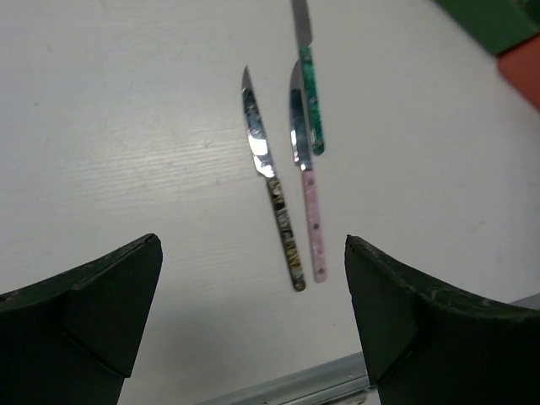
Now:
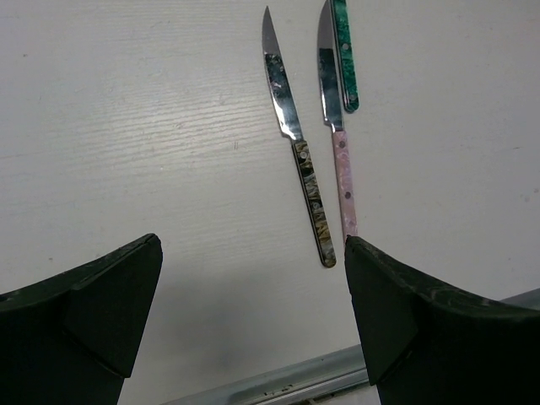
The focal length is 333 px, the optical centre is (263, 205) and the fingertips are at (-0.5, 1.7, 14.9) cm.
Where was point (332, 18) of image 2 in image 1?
[301, 77]
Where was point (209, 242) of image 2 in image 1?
[193, 268]
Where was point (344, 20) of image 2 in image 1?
[311, 78]
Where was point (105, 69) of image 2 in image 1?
[105, 116]
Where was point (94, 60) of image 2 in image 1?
[96, 109]
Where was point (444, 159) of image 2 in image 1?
[399, 195]
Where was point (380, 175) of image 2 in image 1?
[344, 209]
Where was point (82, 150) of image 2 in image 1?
[81, 185]
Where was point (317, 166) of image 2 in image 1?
[288, 201]
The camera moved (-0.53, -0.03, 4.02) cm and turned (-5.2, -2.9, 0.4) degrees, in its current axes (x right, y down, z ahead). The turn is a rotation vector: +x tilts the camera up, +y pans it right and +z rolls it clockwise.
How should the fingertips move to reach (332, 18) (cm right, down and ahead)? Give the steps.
In image 1: (301, 77)
Lens distortion: small
Without the rotation = (301, 77) rotated by (5.2, 2.9, -0.4) degrees = (319, 40)
Parallax in y = 40 − 18 = 22 px
Pixels from centre = 40 − 205 = -165 px
Depth = (focal length × move down − pixels from centre × move ahead) / parallax = (333 × (-0.03) − (-165) × 4.02) / 22 = (-9.99 − (-663.3)) / 22 = 653.31 / 22 = 29.7 cm
Right of the camera ≈ 6.2 cm
Down from the camera ≈ -16.9 cm
Offset = (right, down, depth) − fingertips = (6.2, -16.9, 29.7) − (-0.5, 1.7, 14.9) = (6.7, -18.6, 14.8) cm
Would closing now pinch that exact spot? no
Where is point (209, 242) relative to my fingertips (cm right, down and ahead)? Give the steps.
In image 1: (193, 268)
Lens distortion: small
Without the rotation = (193, 268) rotated by (5.2, 2.9, -0.4) degrees = (212, 237)
Parallax in y = 237 − 242 = -5 px, too small to triangulate
Depth ≈ 27.9 cm
Right of the camera = (x − centre x) × depth / focal length = (209 − 263) × 27.9 / 333 = -4.5 cm
Down from the camera = (y − centre y) × depth / focal length = (242 − 205) × 27.9 / 333 = 3.1 cm
Offset = (right, down, depth) − fingertips = (-4.5, 3.1, 27.9) − (-0.5, 1.7, 14.9) = (-4.0, 1.4, 13.0) cm
Would closing now pinch that exact spot? no
